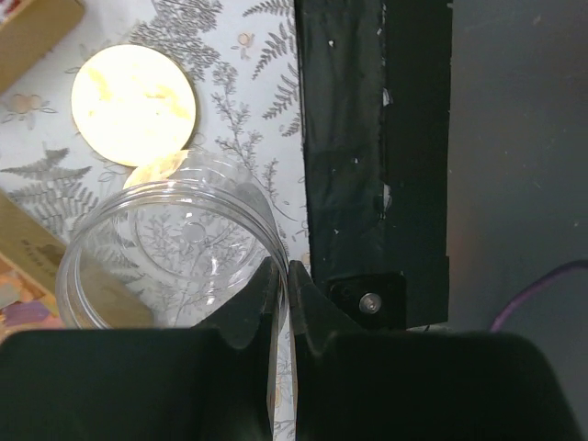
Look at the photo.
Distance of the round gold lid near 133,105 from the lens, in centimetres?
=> Around 24.8 cm
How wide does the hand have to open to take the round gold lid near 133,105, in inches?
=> Around 3.3 in
